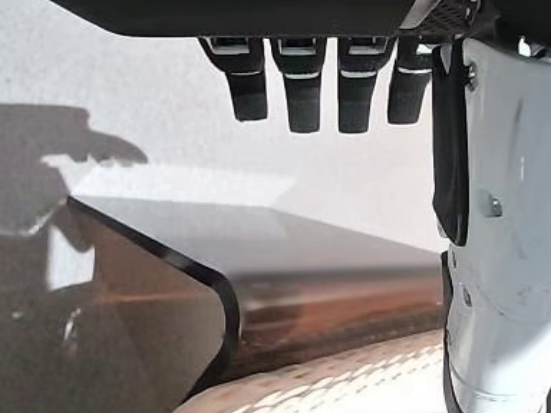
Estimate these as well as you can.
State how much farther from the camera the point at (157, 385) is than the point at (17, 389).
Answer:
Roughly 8 cm
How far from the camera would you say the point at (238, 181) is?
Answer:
Roughly 60 cm
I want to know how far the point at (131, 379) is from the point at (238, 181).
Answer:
Roughly 24 cm
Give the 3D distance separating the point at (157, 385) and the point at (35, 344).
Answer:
Roughly 14 cm
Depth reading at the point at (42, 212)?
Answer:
Roughly 47 cm
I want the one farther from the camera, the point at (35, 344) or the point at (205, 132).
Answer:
The point at (205, 132)
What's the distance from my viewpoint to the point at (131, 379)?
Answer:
Roughly 53 cm
